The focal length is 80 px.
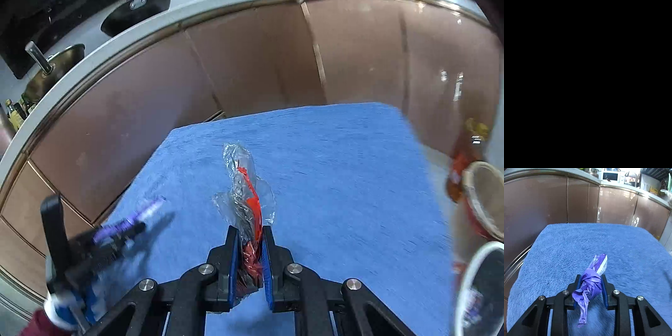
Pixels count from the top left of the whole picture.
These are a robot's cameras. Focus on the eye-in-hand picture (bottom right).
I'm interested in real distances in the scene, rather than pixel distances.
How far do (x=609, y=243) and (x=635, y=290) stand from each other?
0.563 feet

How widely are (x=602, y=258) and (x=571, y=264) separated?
0.085 meters

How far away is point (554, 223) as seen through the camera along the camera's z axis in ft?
1.308

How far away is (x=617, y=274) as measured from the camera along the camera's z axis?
17.5 cm

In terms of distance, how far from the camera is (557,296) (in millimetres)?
66

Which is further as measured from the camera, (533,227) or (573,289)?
(533,227)

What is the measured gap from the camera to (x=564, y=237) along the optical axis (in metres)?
0.289

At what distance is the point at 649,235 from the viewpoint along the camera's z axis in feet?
1.155

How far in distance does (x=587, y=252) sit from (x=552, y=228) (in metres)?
0.226

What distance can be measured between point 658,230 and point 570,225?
1.007 m

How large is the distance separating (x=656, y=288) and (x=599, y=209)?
1.000 metres

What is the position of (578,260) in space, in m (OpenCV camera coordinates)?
(-0.024, 0.021, 0.207)

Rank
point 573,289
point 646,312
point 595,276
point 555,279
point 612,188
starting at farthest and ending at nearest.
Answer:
point 612,188 > point 555,279 > point 595,276 > point 573,289 > point 646,312

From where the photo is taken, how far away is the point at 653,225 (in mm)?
698

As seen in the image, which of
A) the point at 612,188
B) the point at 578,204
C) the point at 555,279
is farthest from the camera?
the point at 612,188

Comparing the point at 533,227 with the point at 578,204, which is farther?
the point at 578,204

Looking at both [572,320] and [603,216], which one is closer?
[572,320]

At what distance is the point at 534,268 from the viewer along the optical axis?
0.178 m

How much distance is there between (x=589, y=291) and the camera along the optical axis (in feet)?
0.294

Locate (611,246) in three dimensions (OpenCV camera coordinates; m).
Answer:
(0.076, -0.019, 0.255)

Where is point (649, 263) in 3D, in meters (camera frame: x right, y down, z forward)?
(0.193, 0.035, 0.200)

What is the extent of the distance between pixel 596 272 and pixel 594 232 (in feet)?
0.729

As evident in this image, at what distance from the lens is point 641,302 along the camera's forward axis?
5.2 cm
